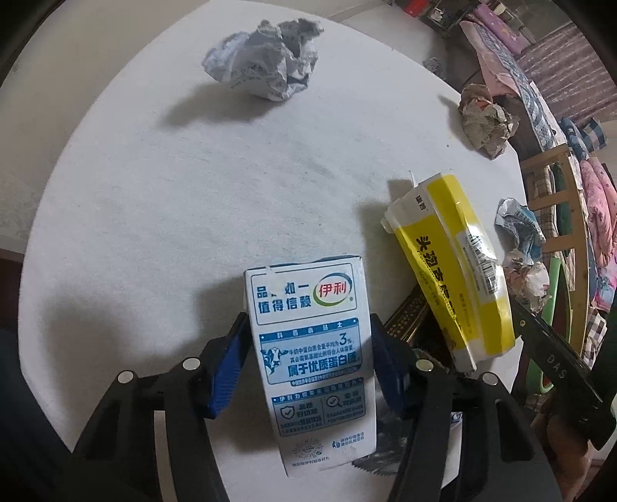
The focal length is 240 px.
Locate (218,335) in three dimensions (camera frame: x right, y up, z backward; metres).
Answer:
(-0.048, -0.040, -0.117)

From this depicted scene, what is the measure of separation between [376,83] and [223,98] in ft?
0.469

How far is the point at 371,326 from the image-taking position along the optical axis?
0.327 feet

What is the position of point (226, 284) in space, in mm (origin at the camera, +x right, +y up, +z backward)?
(-44, -13, -121)

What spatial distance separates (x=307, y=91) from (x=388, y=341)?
0.582 ft

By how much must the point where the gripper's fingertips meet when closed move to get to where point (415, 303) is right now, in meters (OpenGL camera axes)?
(0.069, 0.007, -0.009)

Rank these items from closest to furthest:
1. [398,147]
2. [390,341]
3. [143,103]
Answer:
[390,341] < [143,103] < [398,147]

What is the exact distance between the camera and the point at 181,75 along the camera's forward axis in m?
0.123

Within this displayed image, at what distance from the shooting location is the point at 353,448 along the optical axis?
87mm

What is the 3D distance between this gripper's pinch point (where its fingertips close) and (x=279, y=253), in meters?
0.042

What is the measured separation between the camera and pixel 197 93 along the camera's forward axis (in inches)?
4.97

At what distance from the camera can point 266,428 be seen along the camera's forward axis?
11.6 cm

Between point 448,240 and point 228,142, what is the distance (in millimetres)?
143

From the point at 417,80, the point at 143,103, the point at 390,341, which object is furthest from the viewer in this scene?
the point at 417,80

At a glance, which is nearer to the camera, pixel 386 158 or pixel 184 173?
pixel 184 173

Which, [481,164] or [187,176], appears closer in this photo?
[187,176]

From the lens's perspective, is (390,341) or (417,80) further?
(417,80)

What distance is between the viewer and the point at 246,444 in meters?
0.111

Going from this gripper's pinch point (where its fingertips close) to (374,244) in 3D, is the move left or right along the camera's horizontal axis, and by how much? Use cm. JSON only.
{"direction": "right", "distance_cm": 4.2}

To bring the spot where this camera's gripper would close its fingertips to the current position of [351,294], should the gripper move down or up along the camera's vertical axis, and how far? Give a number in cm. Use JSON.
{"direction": "up", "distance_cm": 2.1}

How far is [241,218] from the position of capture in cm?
12.7

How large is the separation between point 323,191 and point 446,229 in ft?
0.254

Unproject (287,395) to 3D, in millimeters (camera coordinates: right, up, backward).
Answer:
(-9, -54, -85)

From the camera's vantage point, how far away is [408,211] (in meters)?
0.132

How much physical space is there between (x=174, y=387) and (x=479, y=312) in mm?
149

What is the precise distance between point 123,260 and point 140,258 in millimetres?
12

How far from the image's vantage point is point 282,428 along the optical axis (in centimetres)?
8.2
